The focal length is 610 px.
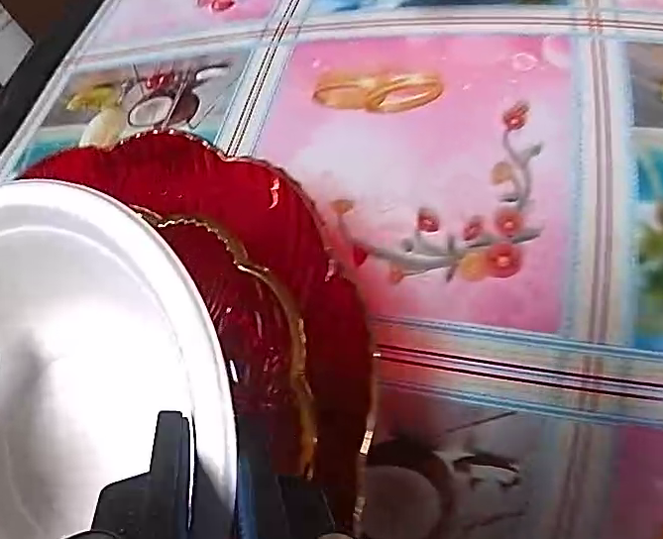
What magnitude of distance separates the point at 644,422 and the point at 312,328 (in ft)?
0.313

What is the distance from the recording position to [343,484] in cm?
12.4

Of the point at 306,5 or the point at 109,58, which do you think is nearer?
the point at 306,5

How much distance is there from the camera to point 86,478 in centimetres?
15.7

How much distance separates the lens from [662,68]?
0.658ft

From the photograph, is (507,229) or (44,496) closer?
(44,496)

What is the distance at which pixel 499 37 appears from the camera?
0.232 metres

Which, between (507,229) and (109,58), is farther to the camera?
(109,58)

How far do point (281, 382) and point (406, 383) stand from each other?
0.048 m

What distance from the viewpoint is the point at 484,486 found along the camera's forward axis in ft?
0.499

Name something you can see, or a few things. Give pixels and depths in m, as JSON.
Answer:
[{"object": "worktop", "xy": [457, 142], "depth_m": 0.212}]

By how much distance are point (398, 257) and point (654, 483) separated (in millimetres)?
106

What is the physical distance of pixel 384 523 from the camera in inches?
6.07

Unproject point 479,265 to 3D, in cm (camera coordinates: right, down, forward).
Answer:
(4.6, -0.1, 18.6)

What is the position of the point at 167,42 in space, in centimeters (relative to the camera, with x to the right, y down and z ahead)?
(-8.4, -12.3, 30.4)

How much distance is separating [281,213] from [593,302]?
0.095 metres

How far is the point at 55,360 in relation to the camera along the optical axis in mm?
164

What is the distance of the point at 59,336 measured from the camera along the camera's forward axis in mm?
163
